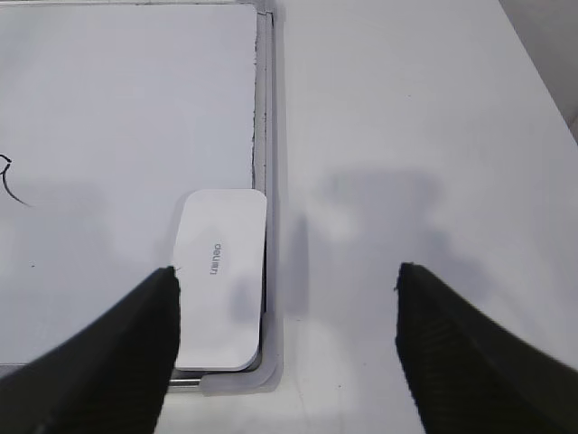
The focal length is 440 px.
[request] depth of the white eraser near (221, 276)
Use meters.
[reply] Its depth is about 0.283 meters.
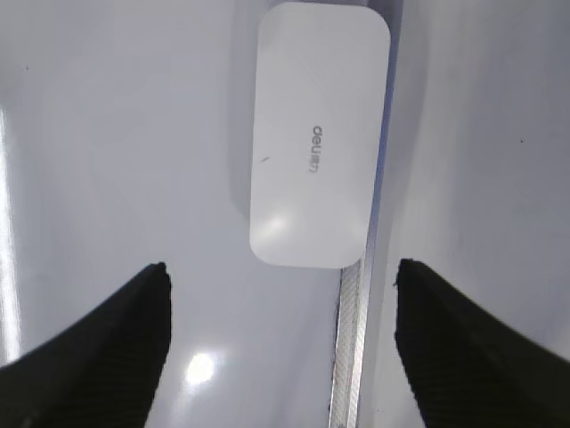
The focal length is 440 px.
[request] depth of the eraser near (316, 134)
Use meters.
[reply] Its depth is about 0.207 meters.
